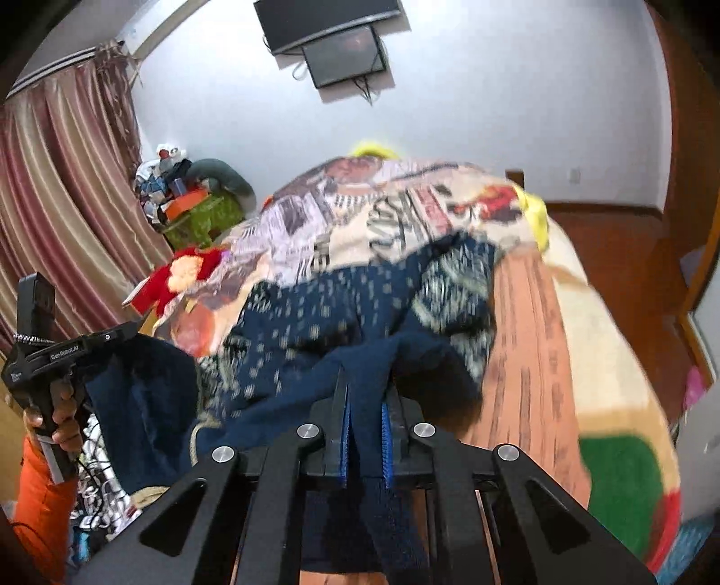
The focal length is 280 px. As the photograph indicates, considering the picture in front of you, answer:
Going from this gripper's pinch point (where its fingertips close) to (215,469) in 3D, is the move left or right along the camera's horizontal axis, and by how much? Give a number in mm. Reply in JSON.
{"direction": "left", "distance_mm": 40}

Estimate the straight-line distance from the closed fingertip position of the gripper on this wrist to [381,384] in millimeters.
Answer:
27

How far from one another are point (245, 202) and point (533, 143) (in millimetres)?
1933

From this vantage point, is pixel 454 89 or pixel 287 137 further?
pixel 287 137

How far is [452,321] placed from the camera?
270 mm

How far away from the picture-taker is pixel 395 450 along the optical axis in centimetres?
7.2

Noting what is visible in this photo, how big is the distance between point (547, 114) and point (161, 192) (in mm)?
2456

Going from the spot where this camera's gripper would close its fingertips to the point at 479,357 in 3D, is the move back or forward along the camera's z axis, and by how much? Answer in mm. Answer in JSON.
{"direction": "forward", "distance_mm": 114}

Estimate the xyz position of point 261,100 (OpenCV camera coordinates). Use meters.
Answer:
(-0.610, -1.217, 1.247)

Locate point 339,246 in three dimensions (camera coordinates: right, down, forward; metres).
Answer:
(-0.043, -0.105, 0.506)

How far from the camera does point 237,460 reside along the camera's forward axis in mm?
63

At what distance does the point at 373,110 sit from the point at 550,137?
1027 mm

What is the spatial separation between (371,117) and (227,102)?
944 millimetres

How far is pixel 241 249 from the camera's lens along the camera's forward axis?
704mm

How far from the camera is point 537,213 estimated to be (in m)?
0.46

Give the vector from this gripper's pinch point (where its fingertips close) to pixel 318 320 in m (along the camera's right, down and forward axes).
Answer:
(-0.048, -0.019, 0.157)

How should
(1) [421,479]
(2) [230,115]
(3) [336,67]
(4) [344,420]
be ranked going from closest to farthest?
(1) [421,479], (4) [344,420], (3) [336,67], (2) [230,115]

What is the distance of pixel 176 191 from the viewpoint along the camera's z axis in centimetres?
131.5

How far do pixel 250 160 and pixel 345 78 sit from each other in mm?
831

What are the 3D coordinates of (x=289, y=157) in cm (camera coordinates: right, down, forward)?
(-46.1, -90.9, 151.3)

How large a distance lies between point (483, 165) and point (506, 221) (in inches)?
46.88

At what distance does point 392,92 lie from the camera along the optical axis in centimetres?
115.3

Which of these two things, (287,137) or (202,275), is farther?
(287,137)

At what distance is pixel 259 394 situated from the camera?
0.23 meters

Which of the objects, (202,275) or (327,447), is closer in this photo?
(327,447)

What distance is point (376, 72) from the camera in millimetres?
1052

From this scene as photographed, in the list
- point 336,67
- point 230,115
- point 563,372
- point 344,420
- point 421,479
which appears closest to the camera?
point 421,479
